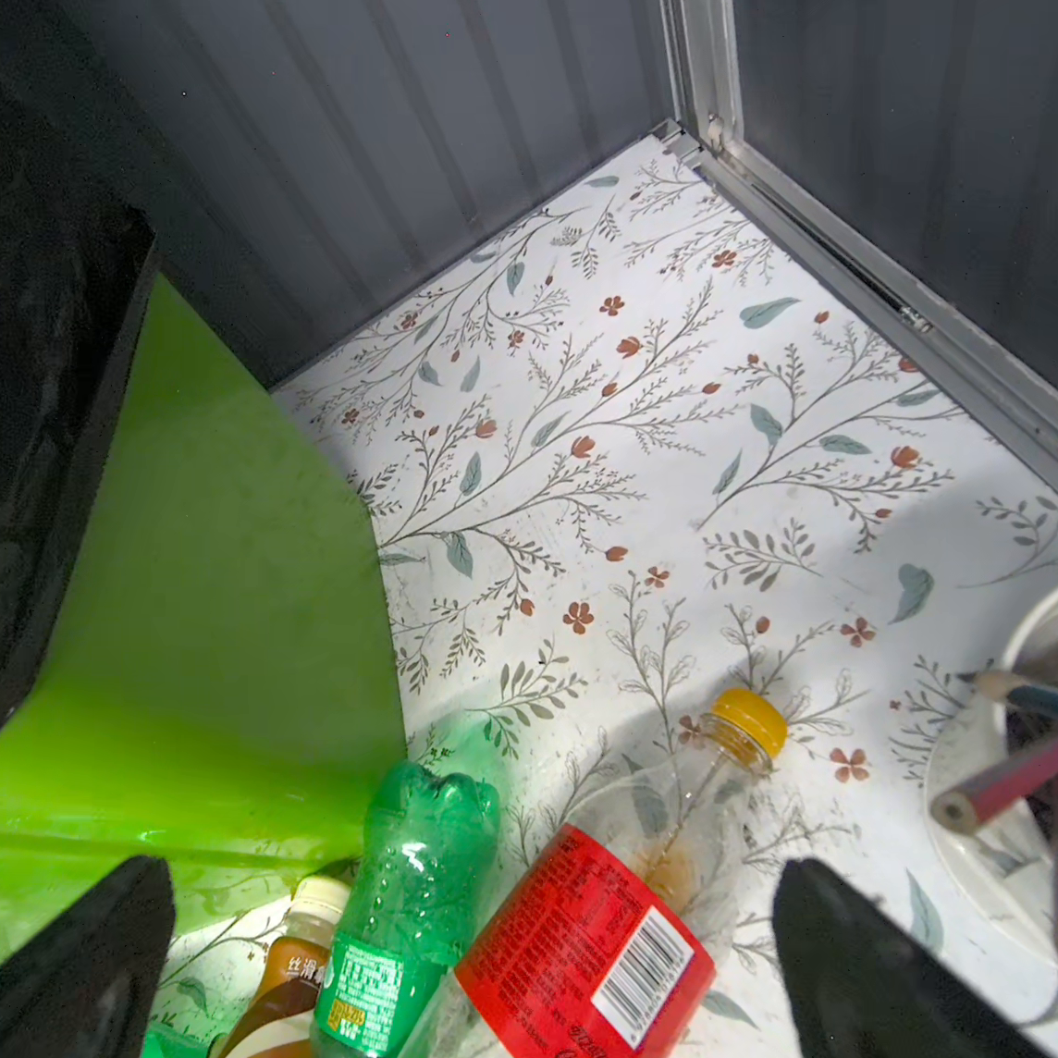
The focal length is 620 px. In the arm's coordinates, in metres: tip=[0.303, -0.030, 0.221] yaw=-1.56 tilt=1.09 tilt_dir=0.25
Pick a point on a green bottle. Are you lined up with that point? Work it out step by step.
Green bottle: at (410, 922)
Going straight down, the gripper lands at: (648, 931)
Offset right in the picture ~ -0.097 m
Offset up in the picture ~ 0.005 m
Picture right, in the arm's axes = (cos(yaw), sin(yaw)) = (cos(-1.56), sin(-1.56)) = (0.011, -1.000)
Picture up, in the arm's axes = (-sin(yaw), cos(yaw)) = (1.000, 0.011)
Move = offset right * picture right + offset up * picture up = -0.097 * (0.011, -1.000) + 0.005 * (1.000, 0.011) = (0.004, 0.097) m
New position = tip + move = (0.303, -0.030) + (0.004, 0.097) = (0.307, 0.067) m
Length of the move = sqrt(0.004**2 + 0.097**2) = 0.097 m
Lined up (within 0.02 m)? 0.097 >= 0.02, so no
